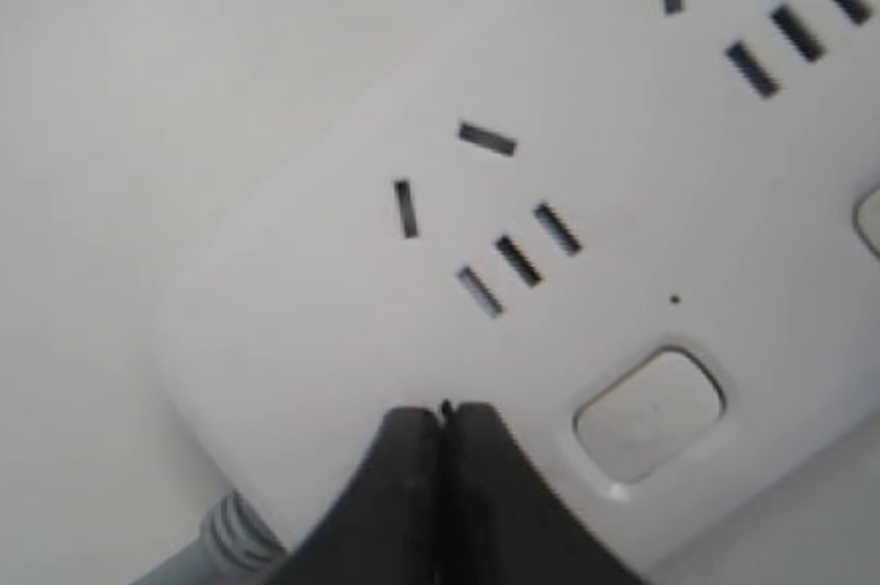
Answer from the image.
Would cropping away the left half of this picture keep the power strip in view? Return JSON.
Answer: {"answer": "yes"}
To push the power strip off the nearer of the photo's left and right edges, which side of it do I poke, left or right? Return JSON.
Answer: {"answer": "left"}
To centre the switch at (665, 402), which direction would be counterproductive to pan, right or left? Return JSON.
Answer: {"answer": "left"}
